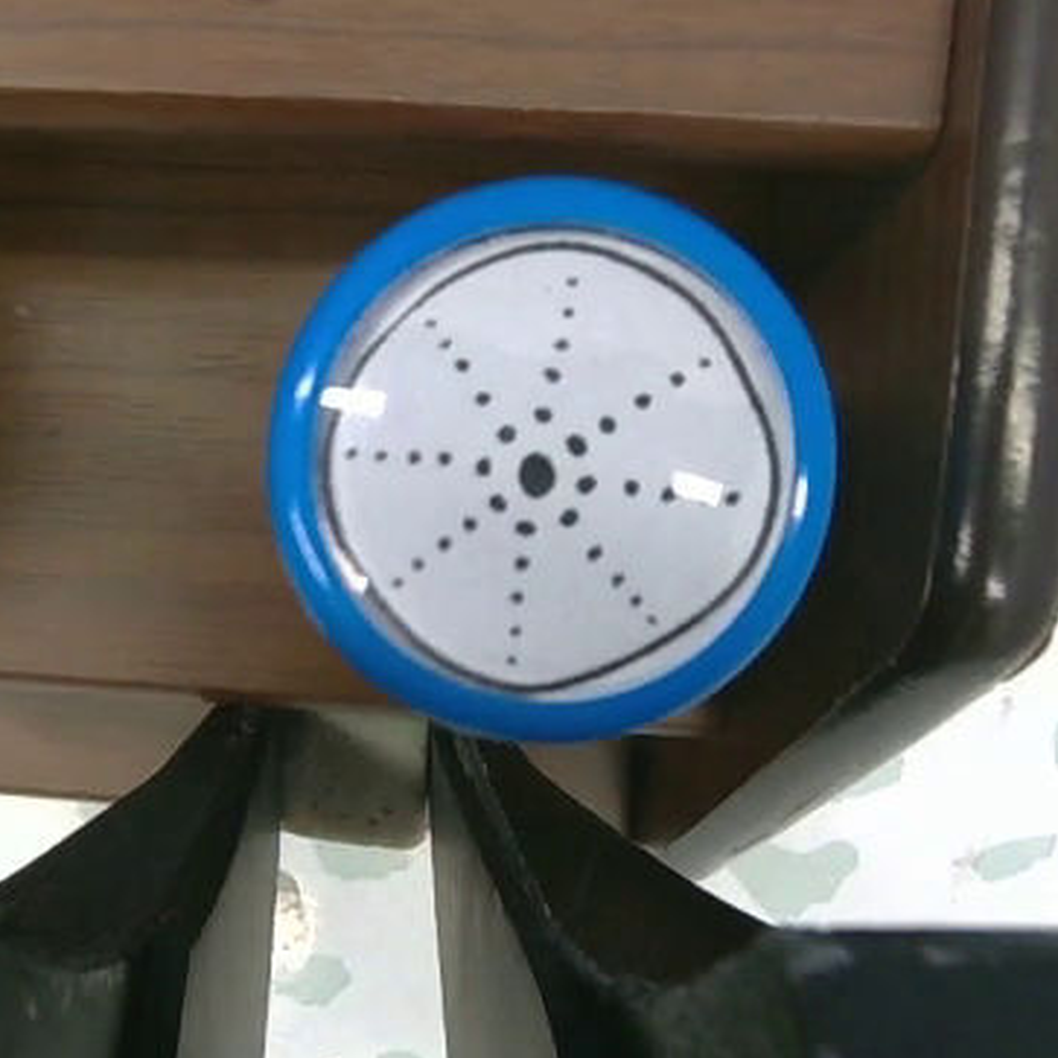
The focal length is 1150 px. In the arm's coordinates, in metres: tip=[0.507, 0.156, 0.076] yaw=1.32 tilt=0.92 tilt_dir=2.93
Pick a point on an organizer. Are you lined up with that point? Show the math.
Organizer: pixel (80, 30)
Going straight down, the gripper lands at: (353, 709)
Gap right in the picture ≈ -0.014 m
Gap up in the picture ≈ 0.052 m
Picture right, in the arm's axes = (cos(yaw), sin(yaw)) = (cos(1.32), sin(1.32)) = (0.248, 0.969)
Picture up, in the arm's axes = (-sin(yaw), cos(yaw)) = (-0.969, 0.248)
Move = gap right × picture right + gap up × picture up = -0.014 × (0.248, 0.969) + 0.052 × (-0.969, 0.248) = (-0.054, -0.001) m
Goal = tip + move = (0.507, 0.156) + (-0.054, -0.001) = (0.453, 0.155) m
Distance to move = √((-0.054)² + (-0.001)²) = 0.054 m
Lined up (within 0.02 m)? 0.054 ≥ 0.02, so no
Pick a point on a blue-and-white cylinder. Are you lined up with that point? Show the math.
Blue-and-white cylinder: pixel (552, 459)
Going straight down, the gripper lands at: (353, 709)
Gap right in the picture ≈ 0.017 m
Gap up in the picture ≈ 0.022 m
Picture right, in the arm's axes = (cos(yaw), sin(yaw)) = (cos(1.32), sin(1.32)) = (0.248, 0.969)
Picture up, in the arm's axes = (-sin(yaw), cos(yaw)) = (-0.969, 0.248)
Move = gap right × picture right + gap up × picture up = 0.017 × (0.248, 0.969) + 0.022 × (-0.969, 0.248) = (-0.017, 0.022) m
Goal = tip + move = (0.507, 0.156) + (-0.017, 0.022) = (0.490, 0.178) m
Distance to move = √((-0.017)² + 0.022²) = 0.028 m
Lined up (within 0.02 m)? 0.028 ≥ 0.02, so no
